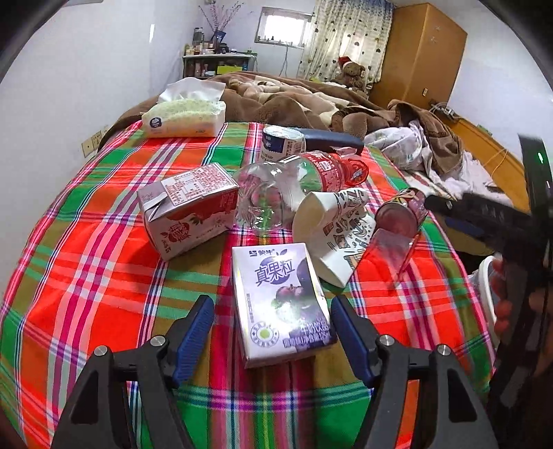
1. I'm trying to figure out how much farther back the small tin at pixel column 282, row 143 is than the printed paper cup at pixel column 332, row 231. Any idea? I need it in cm. Leave out the unit.
2.8
2. For the pink cup at pixel column 391, row 256 and the purple milk carton at pixel column 278, row 299, whose distance to the camera is larger?
pink cup
3. How much more remote from the camera is the tissue pack at pixel column 185, row 117 than the red-and-white carton at pixel column 188, row 207? I need it in cm. Leave out the unit.
14.3
4. So how far is the red-and-white carton at pixel column 188, row 207 from the tissue pack at pixel column 185, row 117? I need it in cm. Leave out the unit.
24.1
5. Compute the norm of the vector from the purple milk carton at pixel column 278, row 299 to the small tin at pixel column 282, row 143. I need it in cm. Leave out the unit.
16.7
6. Distance between the pink cup at pixel column 391, row 256 and the dark blue case at pixel column 332, row 142 please
I need it in cm. Leave out the unit.
22.7
7. Check: the dark blue case at pixel column 332, row 142 nearer than 70 centimetres to camera?
yes
